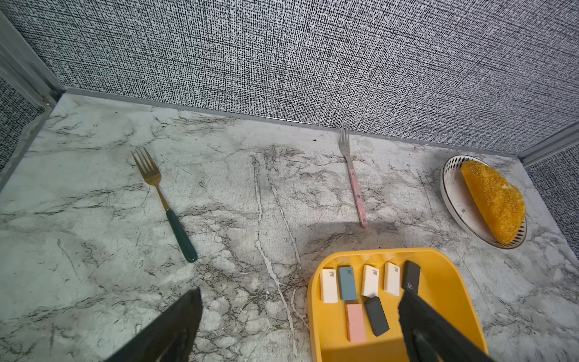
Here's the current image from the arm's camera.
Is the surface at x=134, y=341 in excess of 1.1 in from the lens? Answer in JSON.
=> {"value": true}
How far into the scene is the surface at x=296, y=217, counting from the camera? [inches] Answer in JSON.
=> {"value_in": 14}
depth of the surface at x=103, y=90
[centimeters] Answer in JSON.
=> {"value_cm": 38}
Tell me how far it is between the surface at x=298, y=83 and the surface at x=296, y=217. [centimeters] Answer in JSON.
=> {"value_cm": 25}
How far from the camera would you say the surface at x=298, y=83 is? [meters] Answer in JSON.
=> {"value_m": 0.40}
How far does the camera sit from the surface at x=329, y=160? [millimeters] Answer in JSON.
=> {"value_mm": 422}
